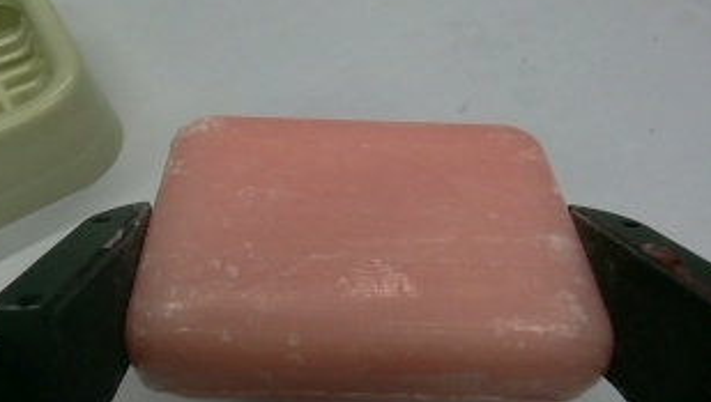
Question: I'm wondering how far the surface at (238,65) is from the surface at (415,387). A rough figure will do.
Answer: Around 6 in.

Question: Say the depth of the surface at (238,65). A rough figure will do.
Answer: Around 7 in.

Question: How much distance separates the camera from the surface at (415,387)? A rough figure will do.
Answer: Around 3 in.

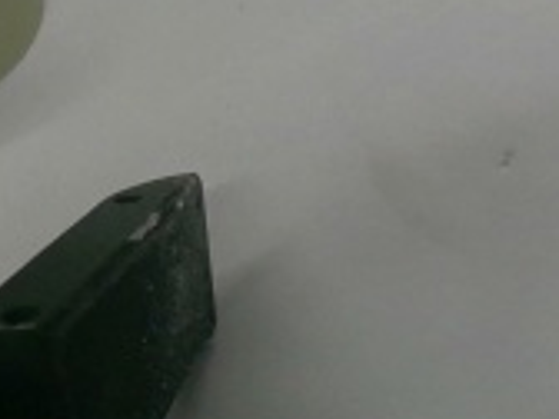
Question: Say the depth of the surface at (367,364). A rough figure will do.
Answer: Around 4 in.

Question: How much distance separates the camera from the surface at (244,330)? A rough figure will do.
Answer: Around 4 in.

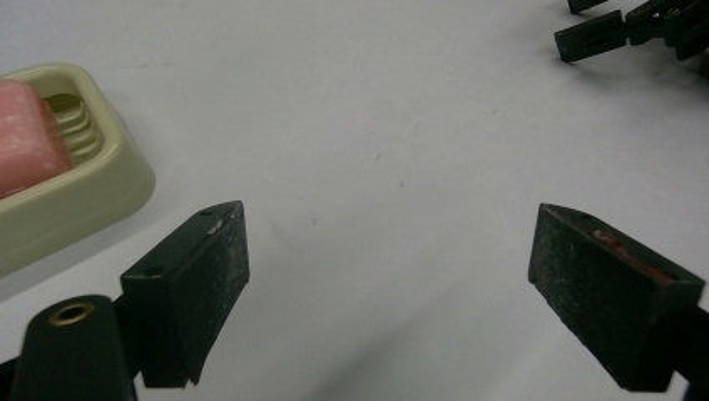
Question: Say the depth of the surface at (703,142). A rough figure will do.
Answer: Around 9 in.

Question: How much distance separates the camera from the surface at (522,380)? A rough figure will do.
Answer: Around 6 in.

